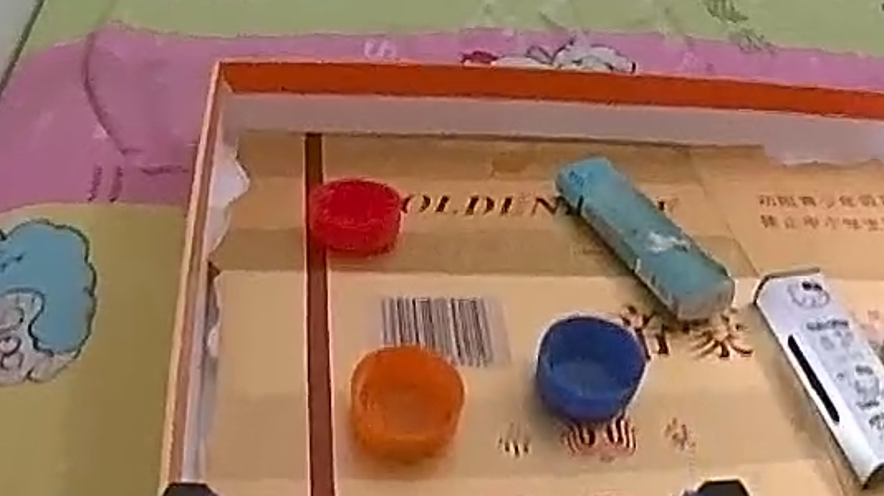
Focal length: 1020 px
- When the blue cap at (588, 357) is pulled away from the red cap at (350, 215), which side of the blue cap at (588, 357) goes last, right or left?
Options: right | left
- left
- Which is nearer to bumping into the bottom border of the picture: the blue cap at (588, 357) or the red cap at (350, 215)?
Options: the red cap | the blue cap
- the blue cap
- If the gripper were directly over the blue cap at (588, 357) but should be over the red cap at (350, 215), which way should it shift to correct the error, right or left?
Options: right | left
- left
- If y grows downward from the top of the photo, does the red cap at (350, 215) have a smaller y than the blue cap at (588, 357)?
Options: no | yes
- yes
